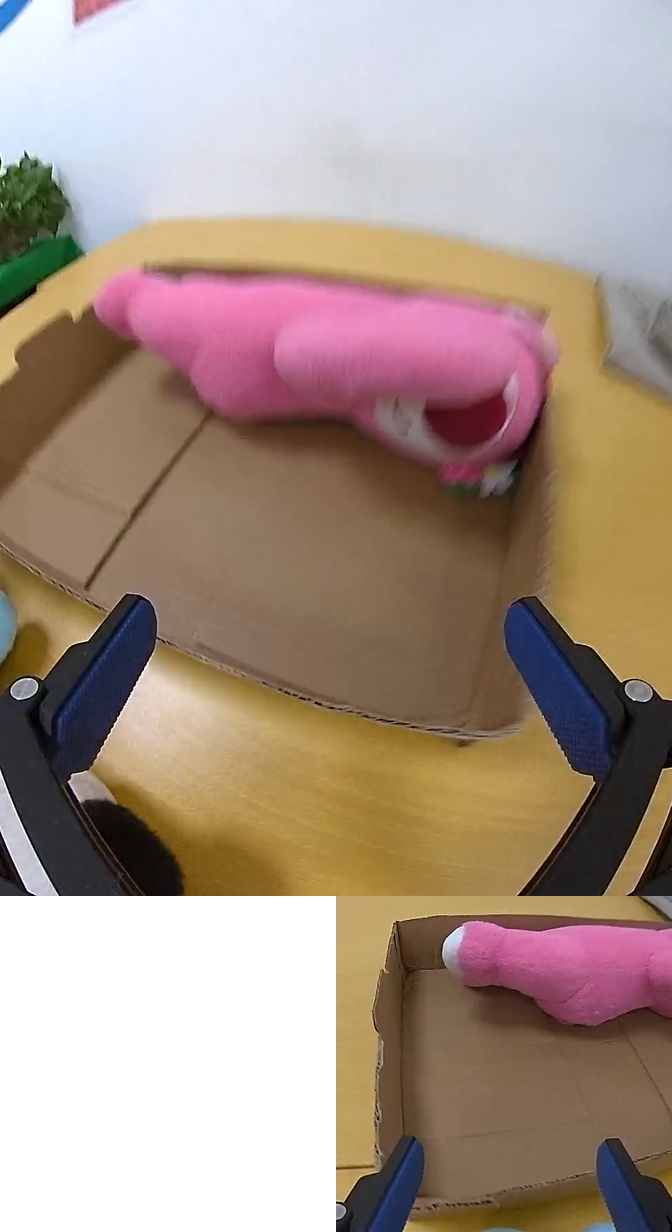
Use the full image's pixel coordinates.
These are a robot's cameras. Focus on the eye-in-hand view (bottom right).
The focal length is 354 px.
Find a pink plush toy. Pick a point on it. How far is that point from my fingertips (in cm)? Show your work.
Where the fingertips would meet: at (507, 1139), depth ≈ 13.1 cm
Pink plush toy: at (593, 980), depth ≈ 35.5 cm
Forward = object depth - fingertip depth = 35.5 - 13.1 = 22.4 cm
Right of the fingertips ≈ 8.9 cm
Down from the fingertips ≈ -10.4 cm
Distance = √(forward² + right² + down²) = √(22.4² + 8.9² + (-10.4)²) = 26.3 cm
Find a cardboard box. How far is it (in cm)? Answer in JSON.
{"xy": [565, 1089], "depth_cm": 35.7}
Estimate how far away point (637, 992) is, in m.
0.378
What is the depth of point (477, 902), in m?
0.704
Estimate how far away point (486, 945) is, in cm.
33.1
